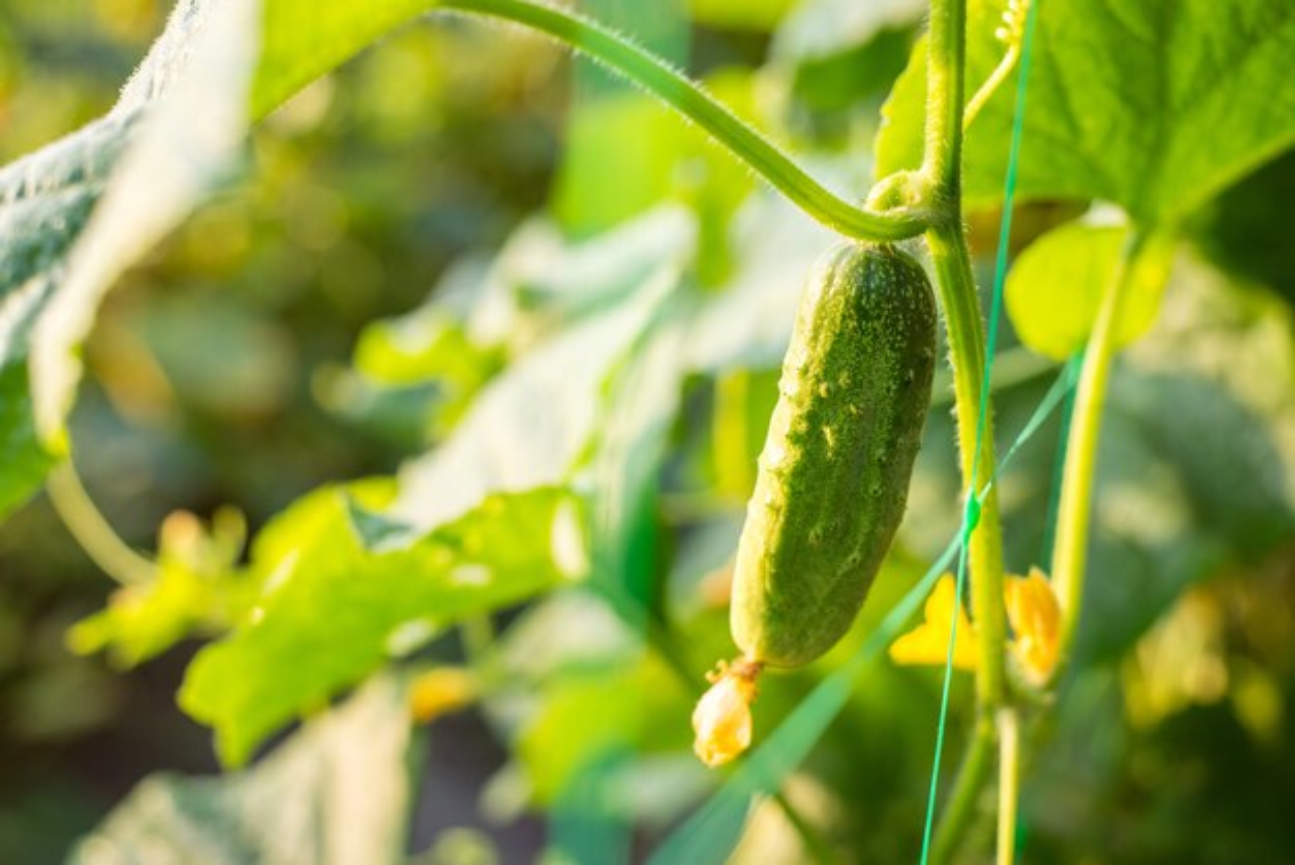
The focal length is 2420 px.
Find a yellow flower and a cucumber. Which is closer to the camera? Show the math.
Yellow flower: pixel (1033, 623), depth ≈ 57.7 cm
Cucumber: pixel (834, 452), depth ≈ 51.7 cm
Depths: 51.7 < 57.7
Closer: cucumber
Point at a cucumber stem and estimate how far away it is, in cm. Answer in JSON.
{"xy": [1087, 452], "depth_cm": 62.6}
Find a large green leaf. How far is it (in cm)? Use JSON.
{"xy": [363, 605], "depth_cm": 74.6}
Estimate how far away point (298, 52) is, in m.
0.50
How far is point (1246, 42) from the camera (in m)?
0.61
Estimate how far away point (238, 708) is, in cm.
79.7
